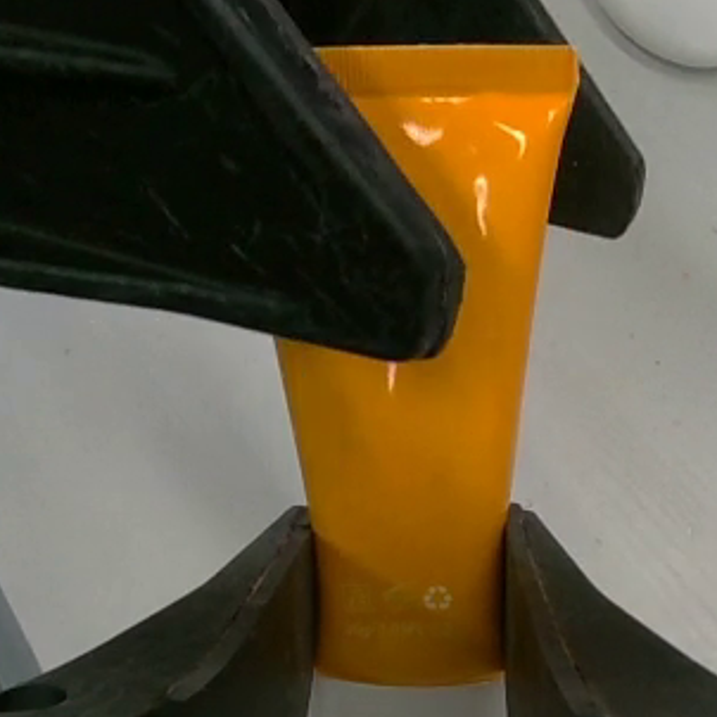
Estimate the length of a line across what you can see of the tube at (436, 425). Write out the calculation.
Physical size ~ 3.1 cm
Opposite edges: (291, 411), (516, 433)
Apparent size = sqrt((516 - 291)**2 + (433 - 411)**2) = 226 px
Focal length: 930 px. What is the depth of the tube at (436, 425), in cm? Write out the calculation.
Distance = focal length * physical size / apparent size = 930 * 3.1 / 226 = 12.8 cm
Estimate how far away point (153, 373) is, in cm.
37.4
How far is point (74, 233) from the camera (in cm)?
10.2
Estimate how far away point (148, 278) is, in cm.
10.0
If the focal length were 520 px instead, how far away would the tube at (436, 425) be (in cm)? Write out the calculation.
Distance = focal length * physical size / apparent size = 520 * 3.1 / 226 = 7.1 cm
